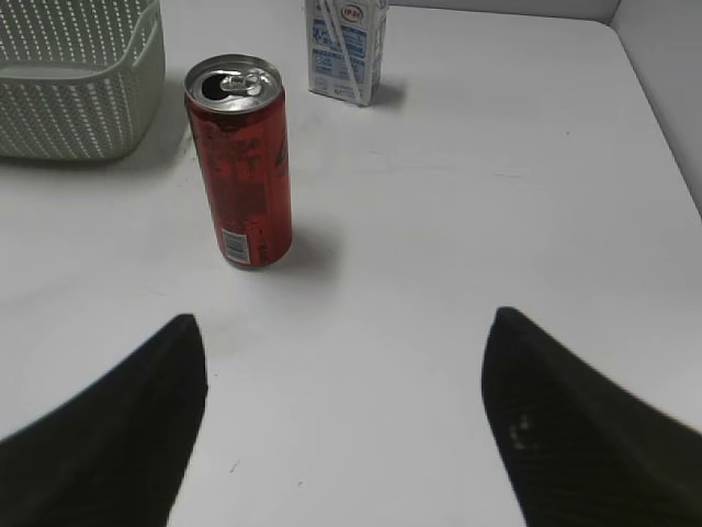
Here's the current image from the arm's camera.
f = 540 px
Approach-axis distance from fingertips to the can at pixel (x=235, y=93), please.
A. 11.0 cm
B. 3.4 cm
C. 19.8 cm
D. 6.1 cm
C.

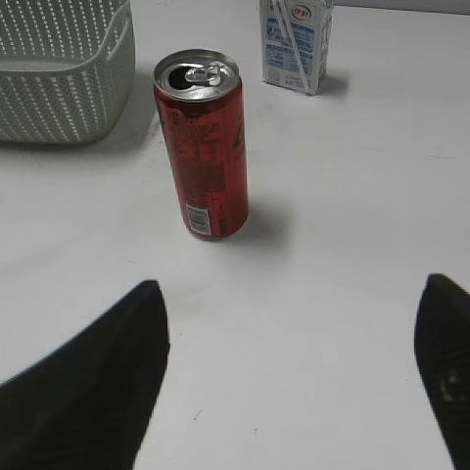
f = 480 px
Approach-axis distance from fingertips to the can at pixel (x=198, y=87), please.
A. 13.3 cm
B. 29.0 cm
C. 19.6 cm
C.

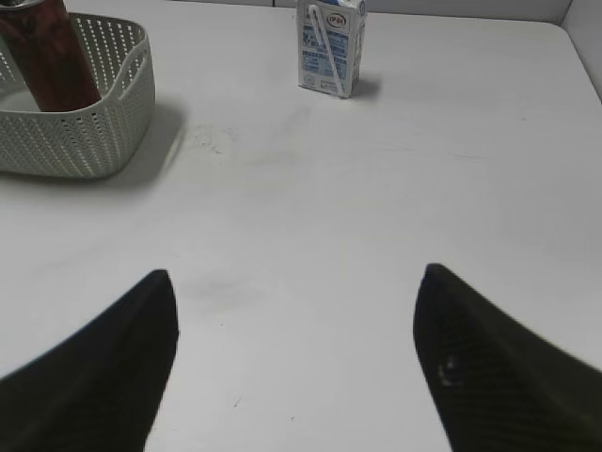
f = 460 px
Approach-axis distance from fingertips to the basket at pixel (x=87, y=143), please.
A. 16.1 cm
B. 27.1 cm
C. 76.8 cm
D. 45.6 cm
B.

